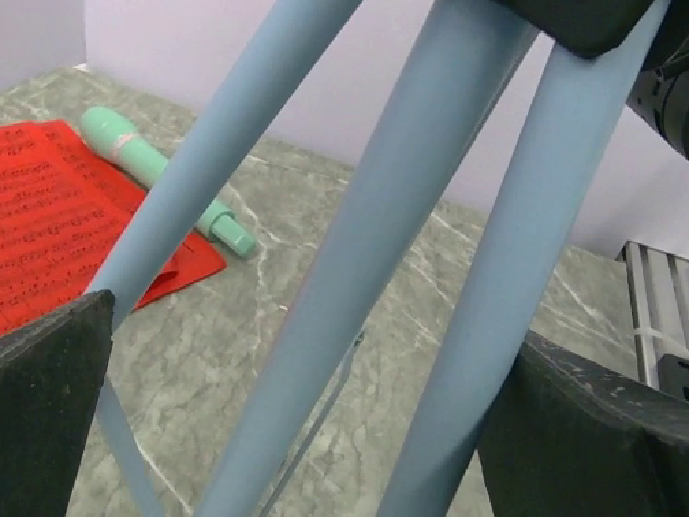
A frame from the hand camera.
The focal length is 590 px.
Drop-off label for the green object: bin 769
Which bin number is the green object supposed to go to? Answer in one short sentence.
The green object should go to bin 769.
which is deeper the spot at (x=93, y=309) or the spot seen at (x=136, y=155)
The spot seen at (x=136, y=155).
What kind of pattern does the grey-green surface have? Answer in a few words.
Marble-like with pale veins
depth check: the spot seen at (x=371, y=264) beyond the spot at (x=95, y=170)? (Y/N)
N.
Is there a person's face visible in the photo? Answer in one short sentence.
No, there is no face visible in the photo.
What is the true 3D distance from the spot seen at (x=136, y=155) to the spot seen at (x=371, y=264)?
18.5 in.
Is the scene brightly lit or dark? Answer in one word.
Bright
